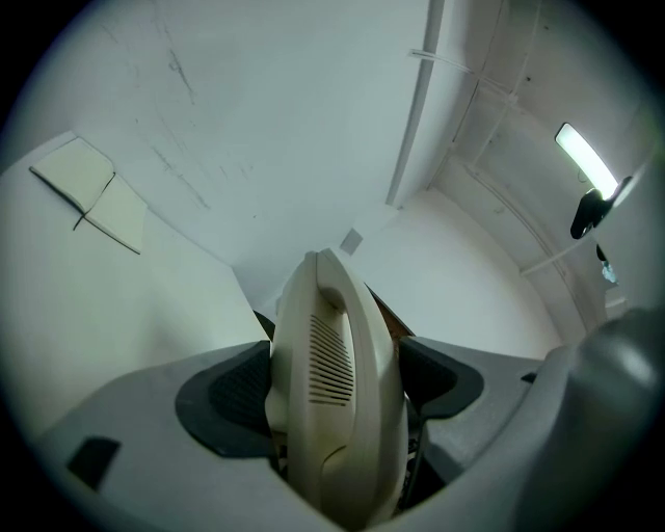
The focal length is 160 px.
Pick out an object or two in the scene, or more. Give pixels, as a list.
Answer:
- handset (336,383)

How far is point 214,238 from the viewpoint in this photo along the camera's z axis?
1.843 feet

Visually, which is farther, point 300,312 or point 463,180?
point 463,180

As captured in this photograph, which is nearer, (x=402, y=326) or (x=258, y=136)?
(x=258, y=136)

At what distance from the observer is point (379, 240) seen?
5.048 ft

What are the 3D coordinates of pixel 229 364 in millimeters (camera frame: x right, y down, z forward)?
(-52, 50, 62)

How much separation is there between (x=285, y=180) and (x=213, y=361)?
0.705 meters

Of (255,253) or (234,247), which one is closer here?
(234,247)

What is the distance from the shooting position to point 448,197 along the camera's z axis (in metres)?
1.757

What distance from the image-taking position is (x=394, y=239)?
1.542 metres

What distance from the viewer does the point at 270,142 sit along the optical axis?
0.451 metres

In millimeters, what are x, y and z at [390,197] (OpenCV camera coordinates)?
(553, -654, 1428)

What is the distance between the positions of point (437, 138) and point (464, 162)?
61.9 centimetres

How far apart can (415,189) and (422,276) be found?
101.3 centimetres

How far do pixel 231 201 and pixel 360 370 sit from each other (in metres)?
0.664

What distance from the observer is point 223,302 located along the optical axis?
0.484 metres

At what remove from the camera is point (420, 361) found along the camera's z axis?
7.5 cm

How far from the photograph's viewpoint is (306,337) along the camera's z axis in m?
0.093
